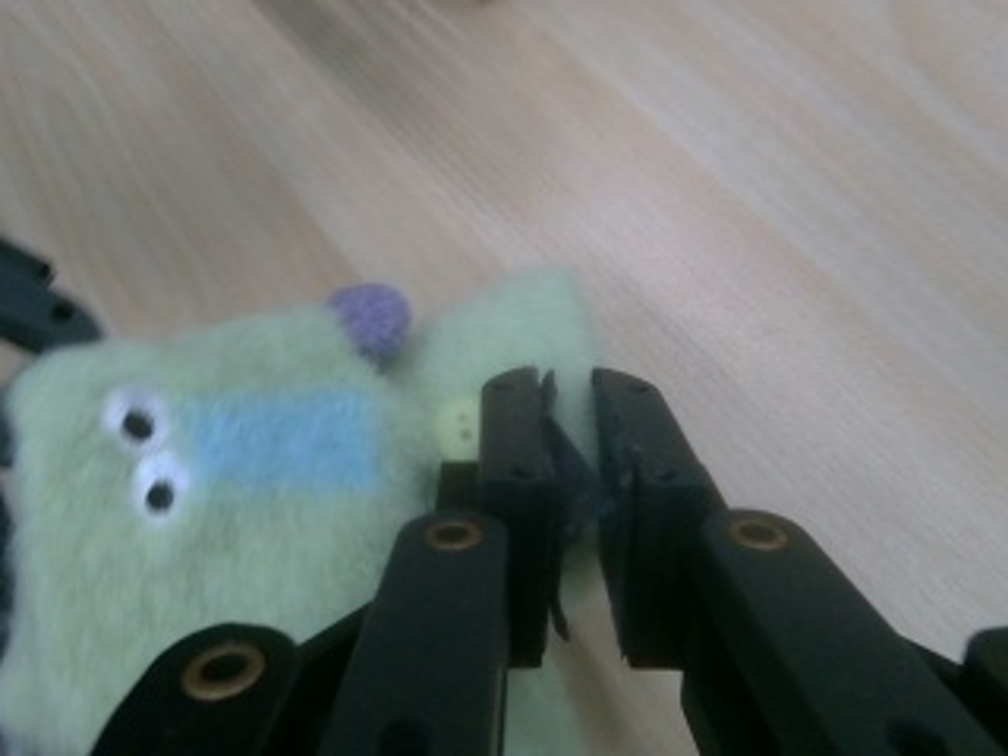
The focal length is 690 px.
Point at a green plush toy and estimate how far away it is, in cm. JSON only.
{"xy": [234, 448], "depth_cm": 8.5}
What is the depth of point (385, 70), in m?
0.19
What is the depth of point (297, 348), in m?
0.09
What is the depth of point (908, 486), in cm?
13.1
